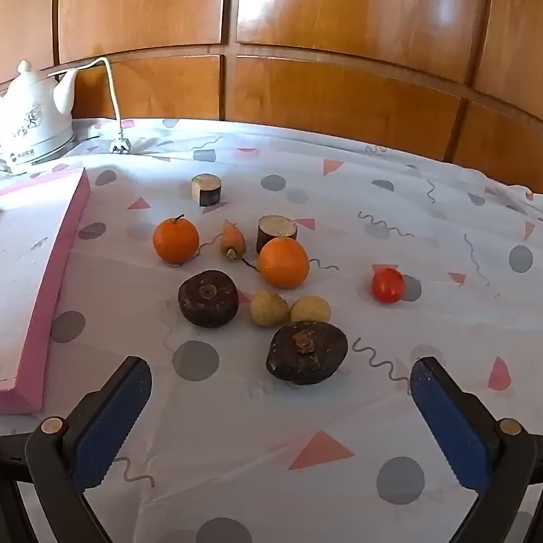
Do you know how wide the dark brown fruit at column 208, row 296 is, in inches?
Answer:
About 1.6 in, judging by the image.
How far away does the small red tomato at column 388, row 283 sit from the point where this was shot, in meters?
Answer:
About 0.244 m from the camera.
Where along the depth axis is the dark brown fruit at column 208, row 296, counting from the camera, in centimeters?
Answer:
Around 20.9 cm.
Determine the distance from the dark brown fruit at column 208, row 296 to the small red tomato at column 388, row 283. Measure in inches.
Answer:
Around 5.5 in, point to point.
